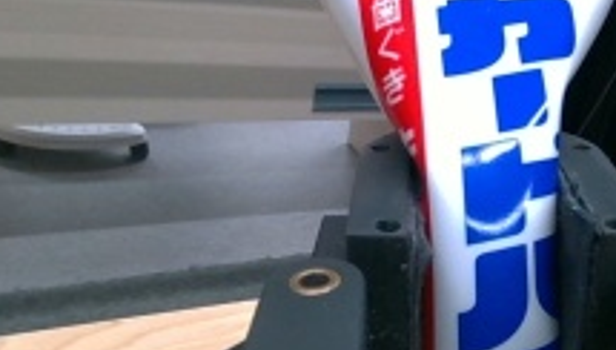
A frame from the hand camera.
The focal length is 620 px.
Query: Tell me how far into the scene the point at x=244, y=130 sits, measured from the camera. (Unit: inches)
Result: ~87.8 inches
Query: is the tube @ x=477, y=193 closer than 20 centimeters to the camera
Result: Yes
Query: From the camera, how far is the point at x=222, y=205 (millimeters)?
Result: ~1766 millimeters
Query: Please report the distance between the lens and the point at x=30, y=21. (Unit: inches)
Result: ~48.5 inches
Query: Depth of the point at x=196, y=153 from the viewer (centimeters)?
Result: ~203.9 centimeters
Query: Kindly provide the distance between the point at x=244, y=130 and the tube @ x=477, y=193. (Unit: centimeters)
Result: ~216.2 centimeters
